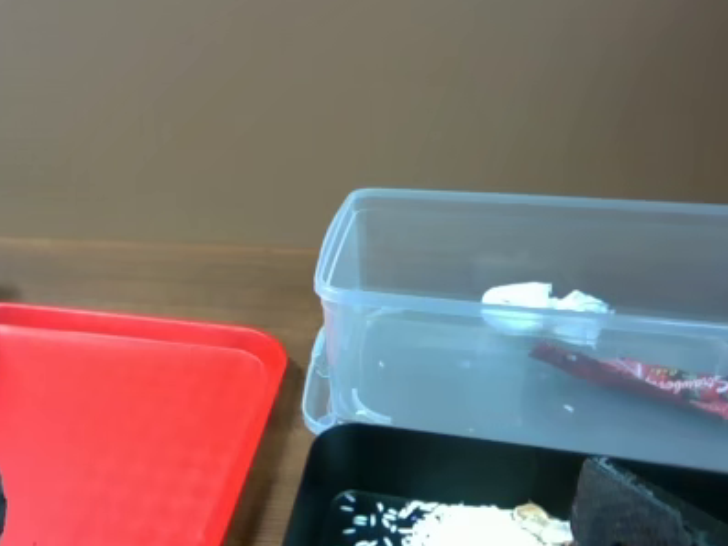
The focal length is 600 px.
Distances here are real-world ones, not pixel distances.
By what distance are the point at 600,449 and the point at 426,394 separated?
0.336 feet

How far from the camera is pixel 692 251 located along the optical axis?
469 mm

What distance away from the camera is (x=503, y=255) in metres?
0.48

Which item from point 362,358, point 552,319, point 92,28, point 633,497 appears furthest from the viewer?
point 92,28

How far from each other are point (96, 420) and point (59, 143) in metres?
0.36

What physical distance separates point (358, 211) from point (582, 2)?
0.895 ft

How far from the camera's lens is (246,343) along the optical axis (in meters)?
0.44

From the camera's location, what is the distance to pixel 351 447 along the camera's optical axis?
32.3 centimetres

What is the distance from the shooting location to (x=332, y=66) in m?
0.56

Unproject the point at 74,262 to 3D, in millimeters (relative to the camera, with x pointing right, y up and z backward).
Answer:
(-299, 10, -580)

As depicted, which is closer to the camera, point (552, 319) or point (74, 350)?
point (552, 319)

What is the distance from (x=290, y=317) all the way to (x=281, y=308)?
17mm

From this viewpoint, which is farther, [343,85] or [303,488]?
[343,85]

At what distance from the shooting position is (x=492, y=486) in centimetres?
32.3

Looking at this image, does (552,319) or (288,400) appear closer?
(552,319)

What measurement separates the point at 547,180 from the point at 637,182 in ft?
0.27

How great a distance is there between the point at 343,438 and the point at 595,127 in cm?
40.6

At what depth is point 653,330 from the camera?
12.38 inches

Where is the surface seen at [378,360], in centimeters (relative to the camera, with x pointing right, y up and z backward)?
(0.7, -5.1, -35.1)

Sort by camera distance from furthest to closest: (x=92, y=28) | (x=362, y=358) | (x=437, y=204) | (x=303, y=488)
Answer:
(x=92, y=28) > (x=437, y=204) > (x=362, y=358) > (x=303, y=488)

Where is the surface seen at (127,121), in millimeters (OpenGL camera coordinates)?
(-244, 156, -585)

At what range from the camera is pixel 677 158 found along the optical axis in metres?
0.59

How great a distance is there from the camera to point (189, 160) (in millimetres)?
601
